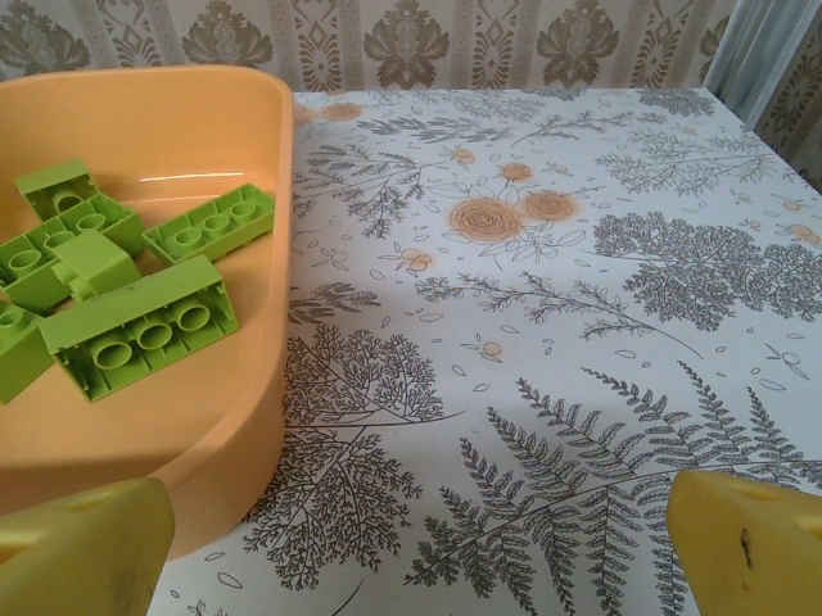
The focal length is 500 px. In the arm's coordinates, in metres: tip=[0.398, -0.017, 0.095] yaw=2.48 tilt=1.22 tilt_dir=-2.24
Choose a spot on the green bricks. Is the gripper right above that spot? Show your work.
Green bricks: pixel (141, 321)
Spot straight below the gripper: (418, 614)
Gap right in the image ≈ -0.105 m
Gap up in the image ≈ 0.092 m
Image right, in the arm's axes = (cos(yaw), sin(yaw)) = (cos(2.48), sin(2.48)) = (-0.789, 0.614)
Image up, in the arm's axes = (-sin(yaw), cos(yaw)) = (-0.614, -0.789)
Move = gap right × image right + gap up × image up = -0.105 × (-0.789, 0.614) + 0.092 × (-0.614, -0.789) = (0.026, -0.137) m
Target = tip + move = (0.398, -0.017) + (0.026, -0.137) = (0.424, -0.154) m
Length of the move = √(0.026² + (-0.137)²) = 0.139 m
Lined up (within 0.02 m)? 0.139 ≥ 0.02, so no
